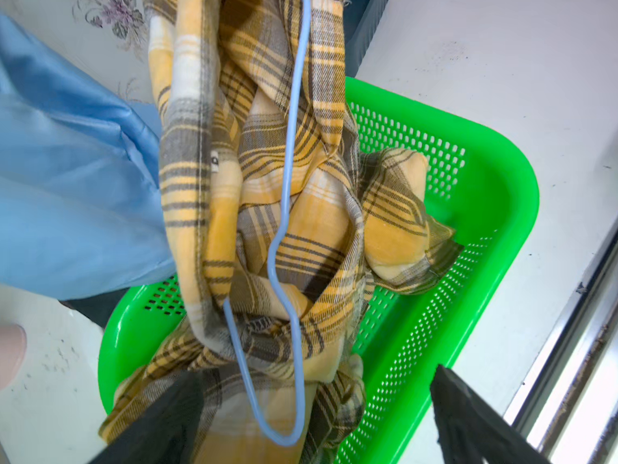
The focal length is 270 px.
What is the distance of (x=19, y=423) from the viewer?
38.9cm

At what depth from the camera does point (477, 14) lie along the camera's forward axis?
1.267ft

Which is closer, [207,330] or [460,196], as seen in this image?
[207,330]

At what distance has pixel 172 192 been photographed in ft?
0.40

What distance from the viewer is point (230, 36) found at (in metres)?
0.17

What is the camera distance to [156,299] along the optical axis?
0.29m

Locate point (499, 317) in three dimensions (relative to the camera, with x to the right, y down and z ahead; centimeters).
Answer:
(18.6, 7.8, 26.0)

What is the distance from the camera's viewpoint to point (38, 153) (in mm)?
188

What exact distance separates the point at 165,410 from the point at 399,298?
0.25 metres

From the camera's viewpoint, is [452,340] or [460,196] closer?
[452,340]

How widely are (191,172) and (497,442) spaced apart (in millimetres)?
132

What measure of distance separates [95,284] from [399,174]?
25.2cm

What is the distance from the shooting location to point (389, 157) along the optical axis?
256 millimetres

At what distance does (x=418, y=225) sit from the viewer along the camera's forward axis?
0.799 feet

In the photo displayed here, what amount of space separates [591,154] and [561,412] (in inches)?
9.62

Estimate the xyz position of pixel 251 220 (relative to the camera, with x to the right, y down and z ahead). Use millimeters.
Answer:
(-42, -8, 204)

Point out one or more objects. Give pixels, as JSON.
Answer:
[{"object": "blue hanger", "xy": [289, 158]}]

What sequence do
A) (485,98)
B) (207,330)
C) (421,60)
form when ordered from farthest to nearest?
1. (421,60)
2. (485,98)
3. (207,330)
